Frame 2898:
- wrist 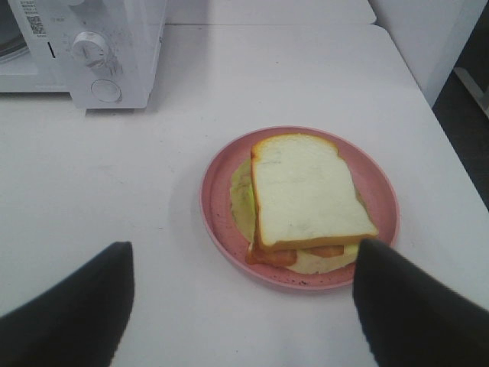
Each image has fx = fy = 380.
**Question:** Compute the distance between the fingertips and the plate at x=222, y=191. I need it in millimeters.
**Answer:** 313 millimetres

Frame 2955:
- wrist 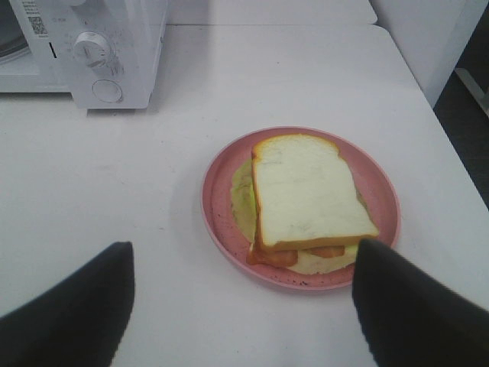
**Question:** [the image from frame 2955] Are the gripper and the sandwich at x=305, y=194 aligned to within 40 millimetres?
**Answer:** No

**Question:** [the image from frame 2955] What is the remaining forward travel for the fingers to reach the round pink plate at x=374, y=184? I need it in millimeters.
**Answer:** 299 millimetres

